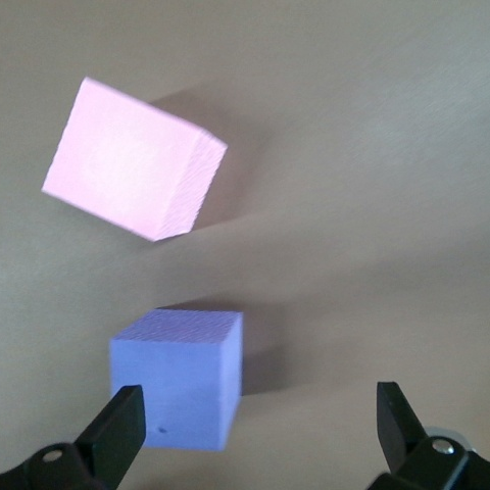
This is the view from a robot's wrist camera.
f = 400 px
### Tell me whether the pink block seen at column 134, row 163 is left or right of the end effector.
It's left for the pink block seen at column 134, row 163.

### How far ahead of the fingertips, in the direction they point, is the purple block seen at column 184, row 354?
Estimated 41 millimetres.

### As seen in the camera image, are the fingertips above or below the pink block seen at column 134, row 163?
The fingertips appear below the pink block seen at column 134, row 163 in the camera image.

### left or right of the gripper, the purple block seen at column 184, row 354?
Hmm, left.

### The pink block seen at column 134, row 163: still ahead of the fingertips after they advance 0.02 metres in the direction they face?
yes

